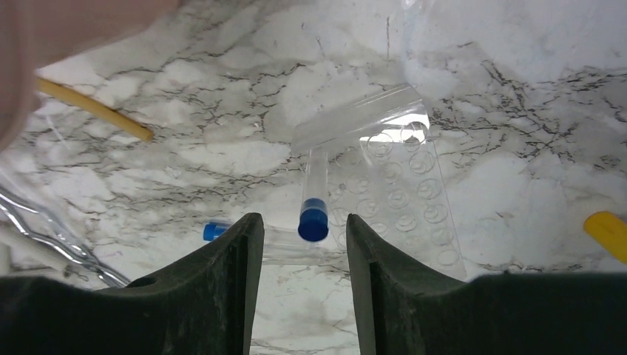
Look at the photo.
- What's the grasp width for the blue cap seen at (314, 221)?
- 1.2 centimetres
- I'm wondering how far the curved tan rubber tube seen at (61, 92) is from the blue cap seen at (314, 221).
- 18.4 centimetres
- Of the two, the blue cap seen at (314, 221) and the curved tan rubber tube seen at (61, 92), which is closest to the camera?
- the blue cap
